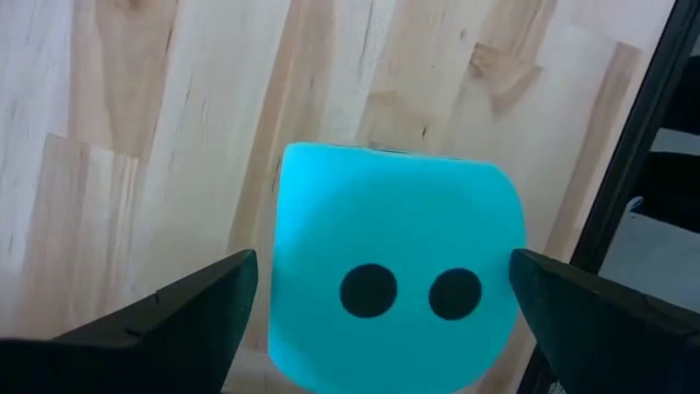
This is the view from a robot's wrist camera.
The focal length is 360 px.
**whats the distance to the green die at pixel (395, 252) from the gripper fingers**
around 1.2 cm

